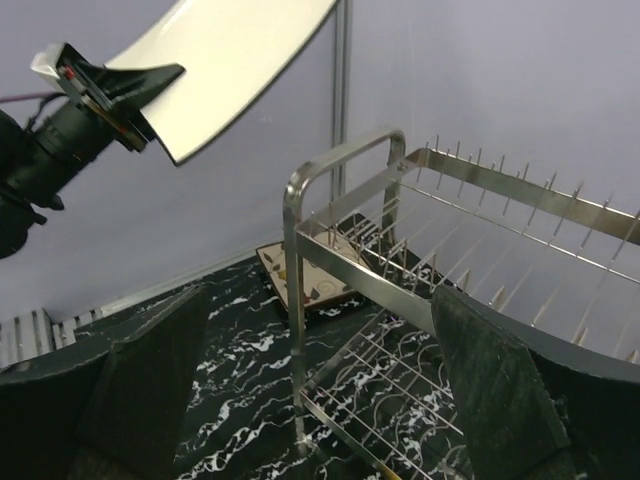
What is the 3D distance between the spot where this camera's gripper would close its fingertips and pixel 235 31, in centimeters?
33.5

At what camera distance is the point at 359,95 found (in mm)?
871

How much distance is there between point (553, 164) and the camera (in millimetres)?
571

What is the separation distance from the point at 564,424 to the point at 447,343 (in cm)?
6.5

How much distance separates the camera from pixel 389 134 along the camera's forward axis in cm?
45.4

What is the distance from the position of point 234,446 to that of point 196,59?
0.522 metres

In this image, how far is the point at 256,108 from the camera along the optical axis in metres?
0.822

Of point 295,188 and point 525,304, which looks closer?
point 295,188

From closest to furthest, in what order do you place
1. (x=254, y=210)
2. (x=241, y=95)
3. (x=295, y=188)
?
(x=241, y=95) < (x=295, y=188) < (x=254, y=210)

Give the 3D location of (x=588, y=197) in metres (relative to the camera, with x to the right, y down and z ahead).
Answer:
(0.374, -0.066, 0.547)

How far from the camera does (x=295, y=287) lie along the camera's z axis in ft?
1.467

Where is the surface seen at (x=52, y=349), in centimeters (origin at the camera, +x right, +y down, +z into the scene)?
(-50.3, 19.5, 71.7)

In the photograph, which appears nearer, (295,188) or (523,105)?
(295,188)

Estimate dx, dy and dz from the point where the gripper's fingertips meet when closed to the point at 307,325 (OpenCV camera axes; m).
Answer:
(-0.030, 0.138, 0.608)

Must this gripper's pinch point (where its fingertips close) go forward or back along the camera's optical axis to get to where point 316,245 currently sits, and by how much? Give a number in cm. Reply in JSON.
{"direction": "forward", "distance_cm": 22.6}

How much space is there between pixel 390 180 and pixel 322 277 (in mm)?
370

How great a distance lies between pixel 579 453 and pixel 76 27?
0.761 metres

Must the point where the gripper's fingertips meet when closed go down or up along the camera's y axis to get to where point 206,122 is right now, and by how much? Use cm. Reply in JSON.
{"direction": "up", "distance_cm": 12.5}

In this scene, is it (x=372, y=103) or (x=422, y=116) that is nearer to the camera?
(x=422, y=116)

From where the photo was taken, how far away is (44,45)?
57.8 centimetres

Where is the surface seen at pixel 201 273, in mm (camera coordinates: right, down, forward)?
(-272, 65, 869)

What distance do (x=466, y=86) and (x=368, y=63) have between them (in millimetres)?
248

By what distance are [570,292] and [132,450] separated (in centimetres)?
69.6

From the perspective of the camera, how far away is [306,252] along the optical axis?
39.1 cm

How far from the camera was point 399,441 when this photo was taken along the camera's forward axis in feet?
1.922

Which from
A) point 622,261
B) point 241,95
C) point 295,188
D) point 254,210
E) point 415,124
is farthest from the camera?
point 254,210

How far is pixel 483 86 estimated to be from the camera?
616mm
